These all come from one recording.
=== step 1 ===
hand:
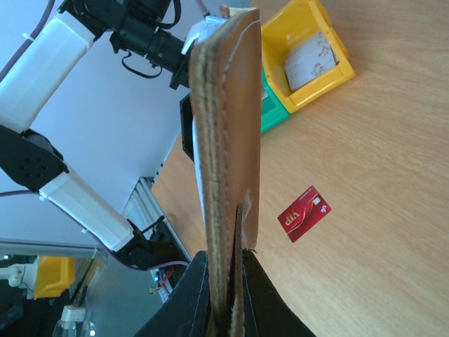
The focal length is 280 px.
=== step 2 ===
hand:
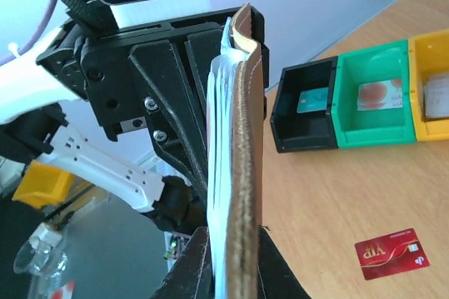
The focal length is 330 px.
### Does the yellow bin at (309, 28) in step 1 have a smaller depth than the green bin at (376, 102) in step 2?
Yep.

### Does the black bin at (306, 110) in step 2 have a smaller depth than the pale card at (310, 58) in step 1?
Nope.

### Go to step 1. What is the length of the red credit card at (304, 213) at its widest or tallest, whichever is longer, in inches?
3.3in.

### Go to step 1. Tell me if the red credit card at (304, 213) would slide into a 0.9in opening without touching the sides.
Nope.

